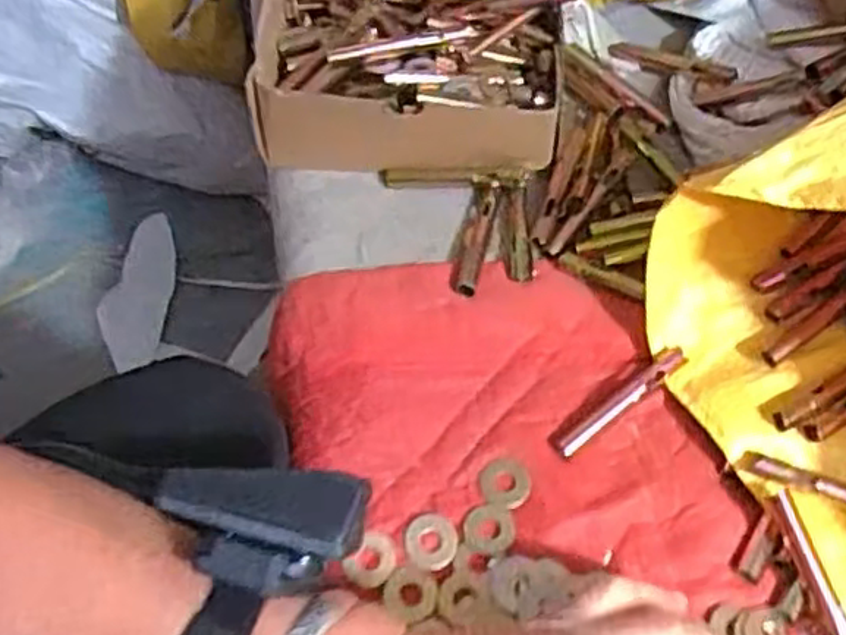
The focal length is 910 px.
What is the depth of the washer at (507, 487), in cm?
44.5
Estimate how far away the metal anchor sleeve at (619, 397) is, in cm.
46.6
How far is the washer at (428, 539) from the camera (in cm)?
42.4
